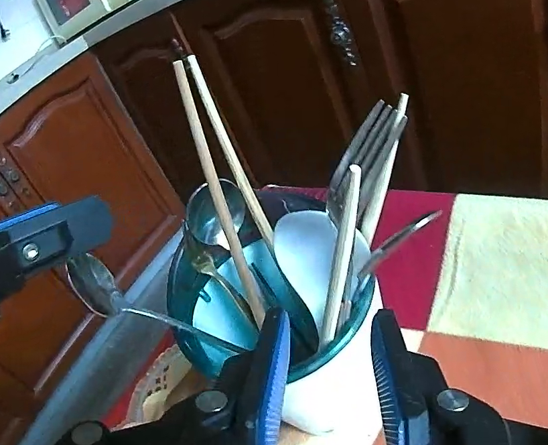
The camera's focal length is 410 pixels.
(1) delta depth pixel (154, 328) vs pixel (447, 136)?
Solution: about 51.1cm
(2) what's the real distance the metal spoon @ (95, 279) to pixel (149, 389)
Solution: about 22.9cm
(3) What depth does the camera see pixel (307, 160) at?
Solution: about 95.0cm
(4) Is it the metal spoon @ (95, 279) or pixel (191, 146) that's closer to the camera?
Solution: the metal spoon @ (95, 279)
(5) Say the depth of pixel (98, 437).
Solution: about 6.9cm
